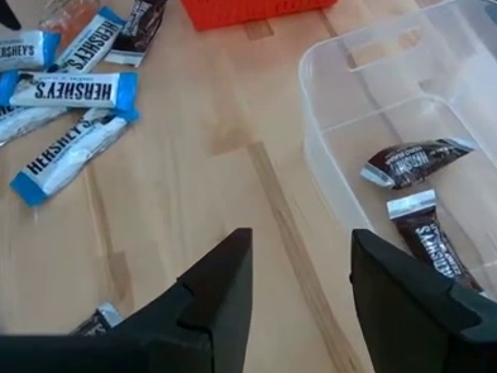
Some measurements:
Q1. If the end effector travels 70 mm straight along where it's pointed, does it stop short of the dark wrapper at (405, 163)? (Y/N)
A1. Y

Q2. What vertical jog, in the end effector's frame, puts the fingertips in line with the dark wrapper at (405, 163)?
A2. down by 25 mm

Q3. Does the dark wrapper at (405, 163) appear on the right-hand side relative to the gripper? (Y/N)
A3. Y

